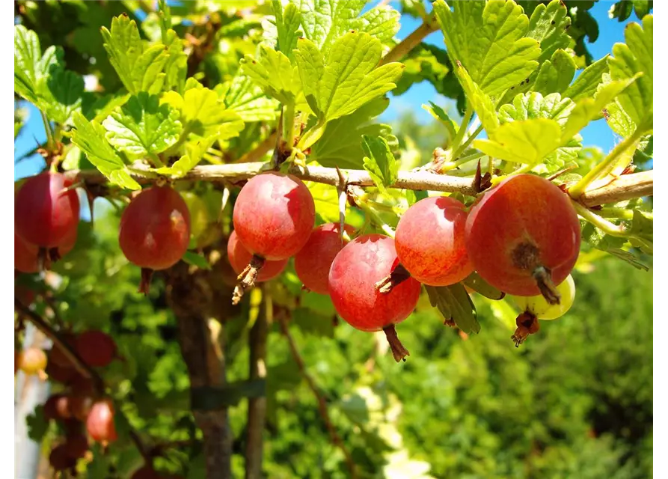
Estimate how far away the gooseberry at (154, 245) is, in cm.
13.6
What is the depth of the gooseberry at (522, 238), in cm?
8.9
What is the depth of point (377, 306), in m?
0.106
